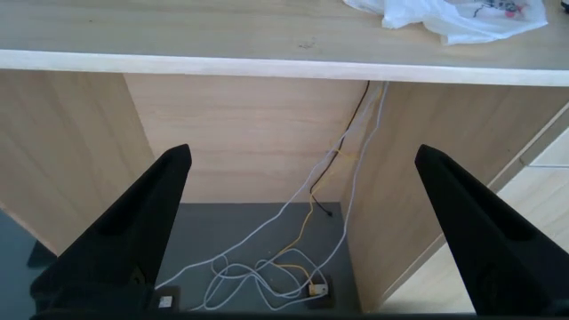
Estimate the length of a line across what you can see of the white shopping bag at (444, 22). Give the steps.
Physical size: about 17.1 cm
Opposite edges: (382, 22), (546, 22)
Size in the image = 546 - 382 = 164 px
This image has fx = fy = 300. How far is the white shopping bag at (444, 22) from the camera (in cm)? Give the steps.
Distance from the camera = focal length * physical size / size in the image = 300 * 17.1 / 164 = 31.3 cm
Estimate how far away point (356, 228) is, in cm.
108.5
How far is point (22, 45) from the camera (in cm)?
25.6
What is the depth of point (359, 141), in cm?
102.1
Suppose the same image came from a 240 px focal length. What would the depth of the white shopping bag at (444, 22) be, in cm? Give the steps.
Distance from the camera = focal length * physical size / size in the image = 240 * 17.1 / 164 = 25.0 cm
